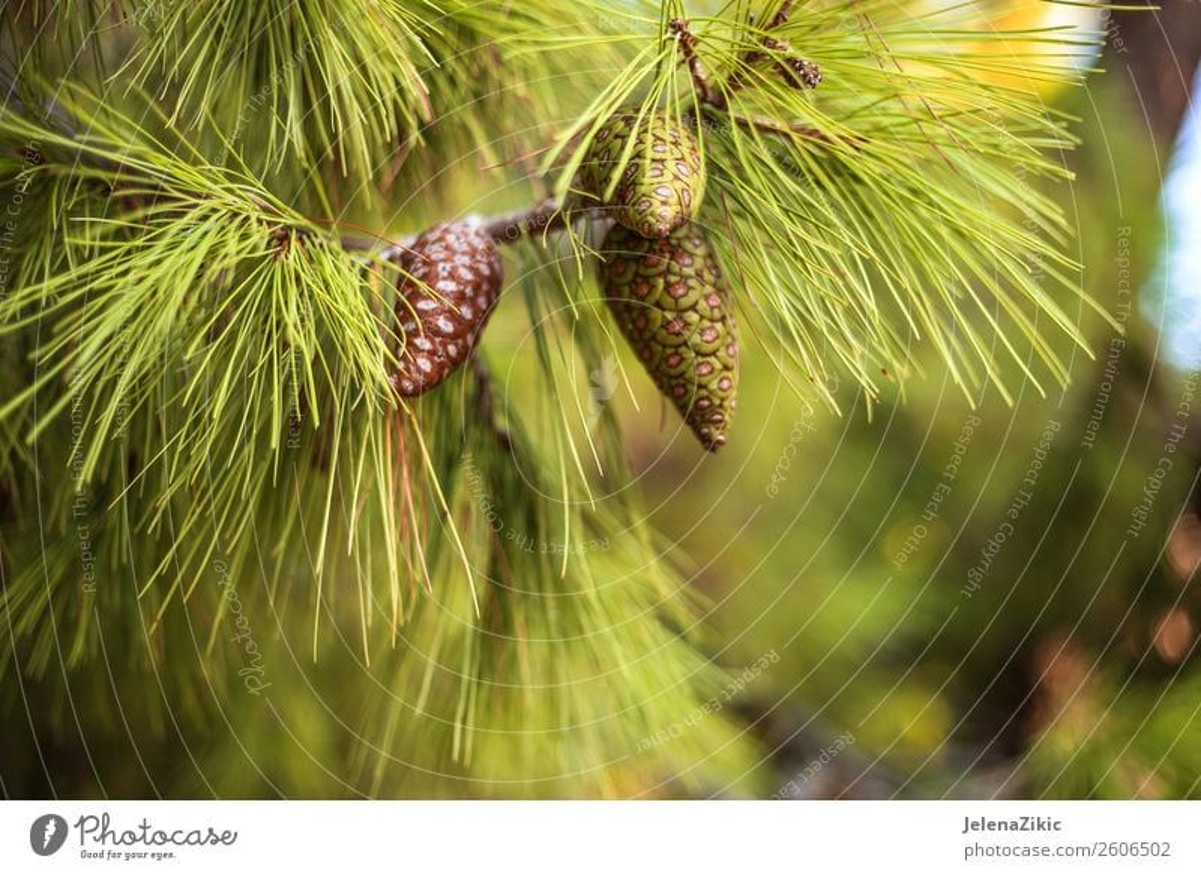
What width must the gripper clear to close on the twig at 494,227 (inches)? 0.4
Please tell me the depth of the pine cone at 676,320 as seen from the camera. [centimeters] 39.3
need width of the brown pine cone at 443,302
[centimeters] 2.9
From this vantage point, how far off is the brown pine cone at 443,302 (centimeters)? 38.6
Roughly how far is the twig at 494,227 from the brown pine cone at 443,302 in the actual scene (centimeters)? 4.3
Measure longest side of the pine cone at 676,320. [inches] 2.9
